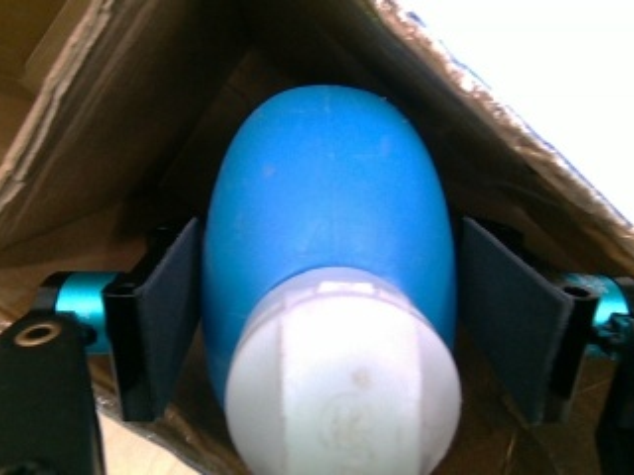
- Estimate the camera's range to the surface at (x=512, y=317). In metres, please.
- about 0.084 m
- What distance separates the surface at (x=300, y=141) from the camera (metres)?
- about 0.089 m
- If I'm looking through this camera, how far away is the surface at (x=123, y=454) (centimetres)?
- about 27.9 cm
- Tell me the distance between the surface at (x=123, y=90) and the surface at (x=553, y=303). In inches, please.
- about 4.0 in
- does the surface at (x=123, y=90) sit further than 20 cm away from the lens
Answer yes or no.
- no
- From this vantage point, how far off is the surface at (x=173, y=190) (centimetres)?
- about 23.6 cm
